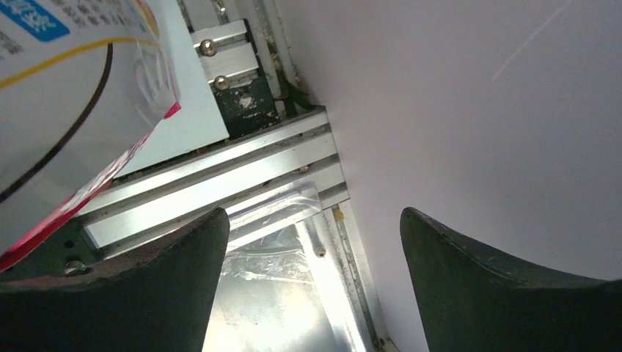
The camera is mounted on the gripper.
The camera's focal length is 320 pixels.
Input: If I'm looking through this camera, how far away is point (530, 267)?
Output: Around 78 mm.
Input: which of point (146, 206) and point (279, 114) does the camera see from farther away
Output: Looks like point (279, 114).
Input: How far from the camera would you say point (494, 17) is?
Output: Depth: 106 mm.
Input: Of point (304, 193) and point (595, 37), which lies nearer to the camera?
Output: Point (595, 37) is closer to the camera.
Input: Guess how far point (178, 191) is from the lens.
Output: That's 257 mm.
